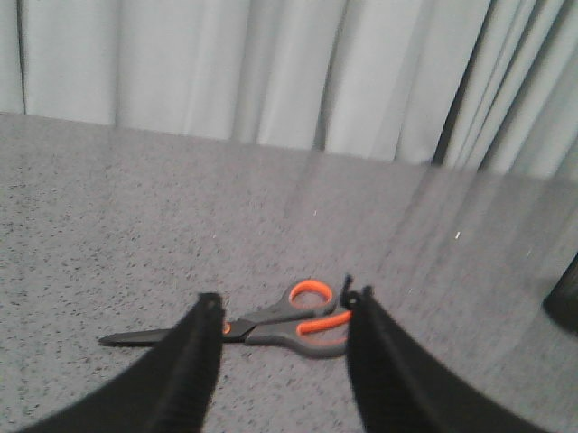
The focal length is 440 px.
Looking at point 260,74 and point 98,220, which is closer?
point 98,220

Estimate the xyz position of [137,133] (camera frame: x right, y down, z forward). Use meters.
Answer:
(-0.200, -0.086, 0.589)

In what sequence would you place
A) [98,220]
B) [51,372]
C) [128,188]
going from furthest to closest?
[128,188] > [98,220] > [51,372]

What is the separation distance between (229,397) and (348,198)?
0.336 m

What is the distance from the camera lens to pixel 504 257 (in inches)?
21.07

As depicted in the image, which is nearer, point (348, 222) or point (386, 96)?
point (348, 222)

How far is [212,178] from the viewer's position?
52.9 centimetres

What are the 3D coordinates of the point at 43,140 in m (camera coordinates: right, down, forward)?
(-0.280, -0.066, 0.512)

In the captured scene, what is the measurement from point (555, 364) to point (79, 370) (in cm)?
37.3

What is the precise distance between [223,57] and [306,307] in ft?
1.170

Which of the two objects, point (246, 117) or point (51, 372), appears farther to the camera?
point (246, 117)

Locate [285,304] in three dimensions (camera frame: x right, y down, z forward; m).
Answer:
(-0.003, 0.085, 0.358)

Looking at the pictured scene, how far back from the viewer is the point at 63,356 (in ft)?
0.914

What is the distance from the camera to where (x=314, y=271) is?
0.417 metres

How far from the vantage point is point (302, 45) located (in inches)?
23.44

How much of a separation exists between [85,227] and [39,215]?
0.136 feet

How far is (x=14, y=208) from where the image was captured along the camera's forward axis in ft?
1.289

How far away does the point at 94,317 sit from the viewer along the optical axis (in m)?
0.310

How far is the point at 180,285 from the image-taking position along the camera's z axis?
35.8cm

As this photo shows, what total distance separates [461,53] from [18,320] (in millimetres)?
688

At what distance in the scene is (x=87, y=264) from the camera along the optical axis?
354 mm

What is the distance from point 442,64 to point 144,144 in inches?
18.80

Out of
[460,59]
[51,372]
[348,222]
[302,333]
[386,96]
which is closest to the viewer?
[51,372]
